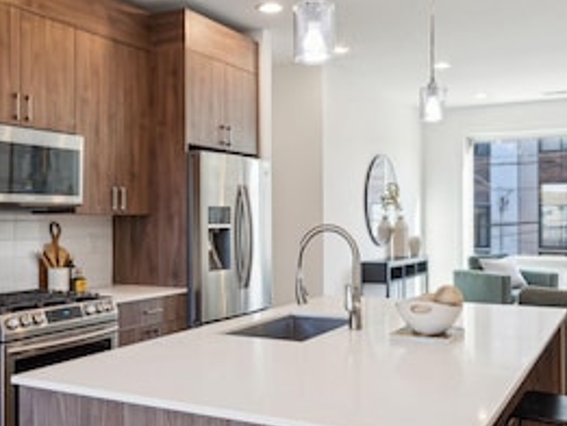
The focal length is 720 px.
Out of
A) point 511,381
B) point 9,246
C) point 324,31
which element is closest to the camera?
point 511,381

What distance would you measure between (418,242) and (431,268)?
1.15 meters

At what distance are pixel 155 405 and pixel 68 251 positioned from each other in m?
2.72

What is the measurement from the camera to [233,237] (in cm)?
453

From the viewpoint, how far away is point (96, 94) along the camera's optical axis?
397 cm

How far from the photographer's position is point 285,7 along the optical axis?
4.55 metres

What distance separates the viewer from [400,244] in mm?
7376

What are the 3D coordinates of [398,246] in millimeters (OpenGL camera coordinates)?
(1164, -344, -7356)

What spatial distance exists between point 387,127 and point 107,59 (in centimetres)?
426

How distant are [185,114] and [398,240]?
3.65m

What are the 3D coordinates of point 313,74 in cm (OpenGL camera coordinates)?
(25, 118, -616)

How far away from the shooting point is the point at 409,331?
2.63 meters

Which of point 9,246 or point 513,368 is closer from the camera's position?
point 513,368

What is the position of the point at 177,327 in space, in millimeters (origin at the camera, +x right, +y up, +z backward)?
(-625, -667, -4176)

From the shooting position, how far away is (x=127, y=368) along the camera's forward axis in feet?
6.37

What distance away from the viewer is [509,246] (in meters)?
8.81

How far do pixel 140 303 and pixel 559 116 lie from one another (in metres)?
6.18

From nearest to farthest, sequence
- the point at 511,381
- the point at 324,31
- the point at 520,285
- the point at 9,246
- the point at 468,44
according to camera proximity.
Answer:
the point at 511,381
the point at 324,31
the point at 9,246
the point at 468,44
the point at 520,285

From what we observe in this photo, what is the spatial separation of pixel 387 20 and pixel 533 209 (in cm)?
460

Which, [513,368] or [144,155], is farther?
[144,155]

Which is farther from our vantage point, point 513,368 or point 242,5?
point 242,5

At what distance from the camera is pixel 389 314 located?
310 centimetres

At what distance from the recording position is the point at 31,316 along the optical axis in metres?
3.16
